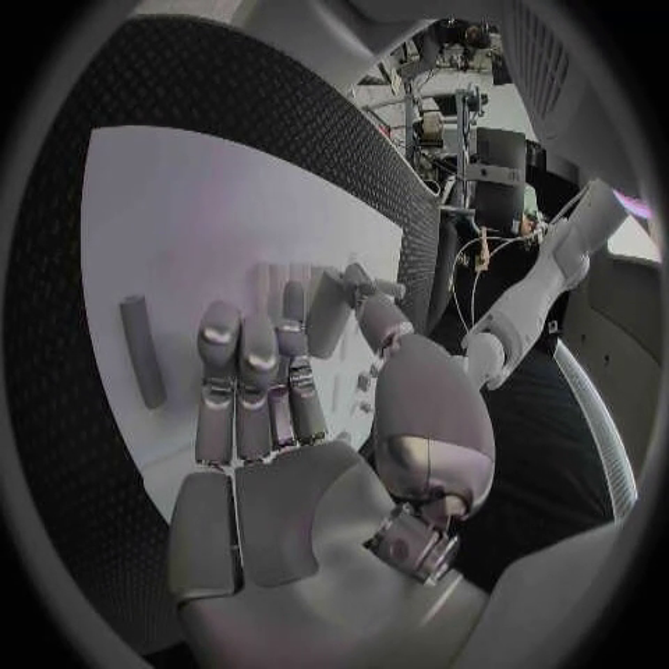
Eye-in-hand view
Compute the norm of the vector from pixel <236, 247> to pixel <197, 197>. Report lengths in centimetres.
Answer: Around 3.7 centimetres
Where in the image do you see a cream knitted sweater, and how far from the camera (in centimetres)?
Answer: Not visible
Roughly how far is pixel <435, 194> from pixel <332, 162> in the actual scene (centimetres)?
Answer: Around 43.9 centimetres
From this vantage point, how far off is the small grey block at <329, 314> (centimetres)?
Answer: Around 15.1 centimetres
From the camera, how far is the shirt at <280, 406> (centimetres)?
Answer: Not in the image
